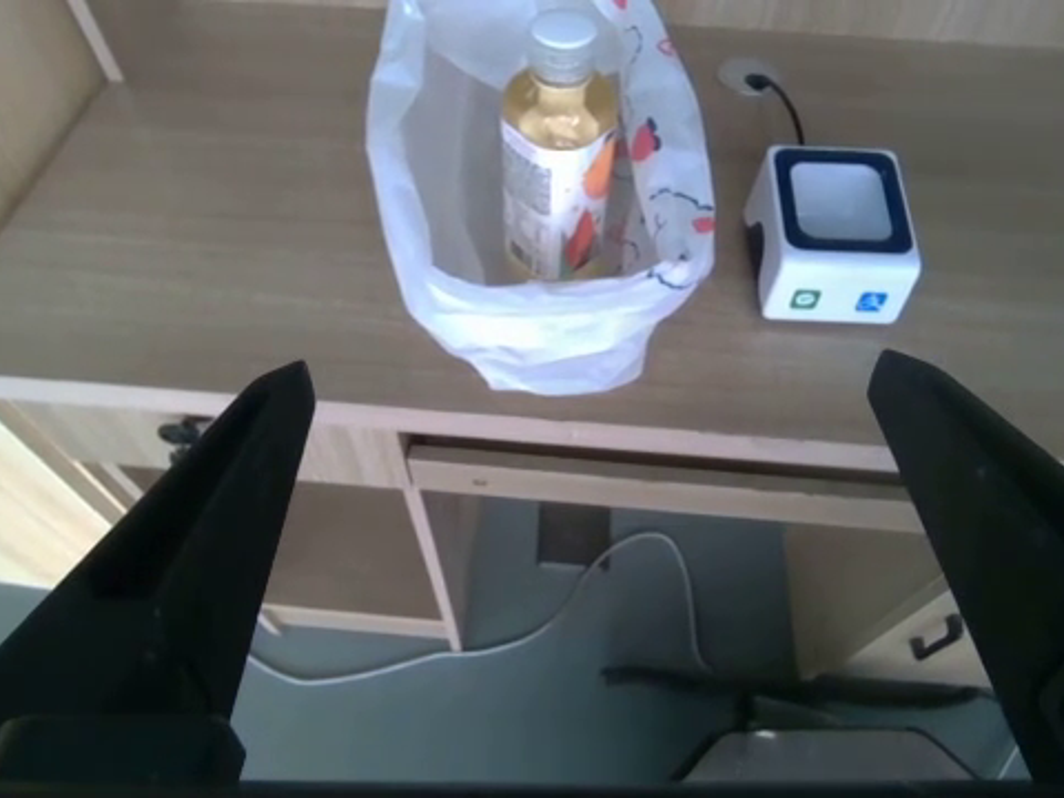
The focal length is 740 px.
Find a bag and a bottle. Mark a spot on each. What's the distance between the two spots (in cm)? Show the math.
Bag: at (553, 335), depth ≈ 40.3 cm
Bottle: at (561, 98), depth ≈ 39.5 cm
Offset across the image ≈ 12.8 cm
Depth offset = 40.3 - 39.5 = 0.8 cm
Straight-line distance = sqrt(offset across the image^2 + depth offset^2) = sqrt(12.8^2 + 0.8^2) = 12.8 cm
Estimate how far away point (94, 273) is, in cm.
50.6
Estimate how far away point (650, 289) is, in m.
0.380
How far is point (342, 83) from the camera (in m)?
0.634
